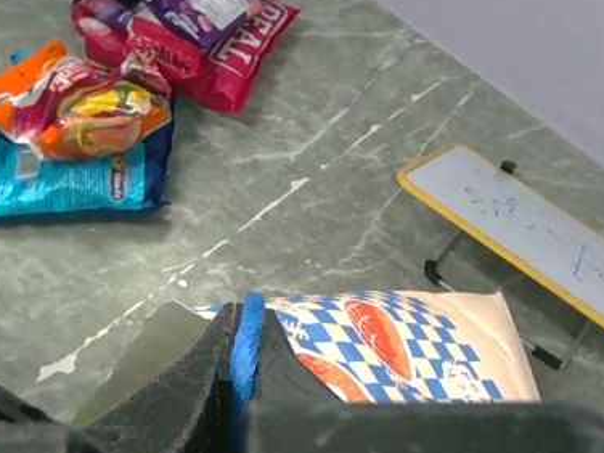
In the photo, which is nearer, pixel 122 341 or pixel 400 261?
pixel 122 341

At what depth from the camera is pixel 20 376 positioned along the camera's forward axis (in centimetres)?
51.6

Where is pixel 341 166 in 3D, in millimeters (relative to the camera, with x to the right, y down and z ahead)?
(41, -64, 678)

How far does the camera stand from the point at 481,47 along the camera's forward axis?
2.499 ft

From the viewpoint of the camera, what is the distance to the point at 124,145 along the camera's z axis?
0.56 metres

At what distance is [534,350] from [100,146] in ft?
1.41

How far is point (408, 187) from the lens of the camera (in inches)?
19.77

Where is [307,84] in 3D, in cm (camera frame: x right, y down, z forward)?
(0.6, -16.4, 73.5)

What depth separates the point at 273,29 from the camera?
729 mm

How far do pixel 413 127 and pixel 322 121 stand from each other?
0.341 feet

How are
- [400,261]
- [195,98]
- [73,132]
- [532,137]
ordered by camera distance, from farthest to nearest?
[532,137]
[195,98]
[400,261]
[73,132]

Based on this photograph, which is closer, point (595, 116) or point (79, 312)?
point (79, 312)

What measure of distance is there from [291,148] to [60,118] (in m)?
0.24

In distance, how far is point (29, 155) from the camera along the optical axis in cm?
59.0

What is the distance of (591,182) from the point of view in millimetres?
711

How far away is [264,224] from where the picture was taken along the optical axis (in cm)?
62.8

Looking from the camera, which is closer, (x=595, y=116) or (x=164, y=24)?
(x=164, y=24)

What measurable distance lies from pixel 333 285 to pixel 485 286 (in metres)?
0.15

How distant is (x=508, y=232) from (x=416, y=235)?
0.14 meters

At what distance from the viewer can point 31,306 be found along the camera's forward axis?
21.66 inches

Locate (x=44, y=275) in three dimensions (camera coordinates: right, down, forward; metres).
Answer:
(-0.237, 0.045, 0.567)

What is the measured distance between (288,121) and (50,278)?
302 mm

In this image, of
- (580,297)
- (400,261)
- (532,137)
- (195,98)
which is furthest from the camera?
(532,137)
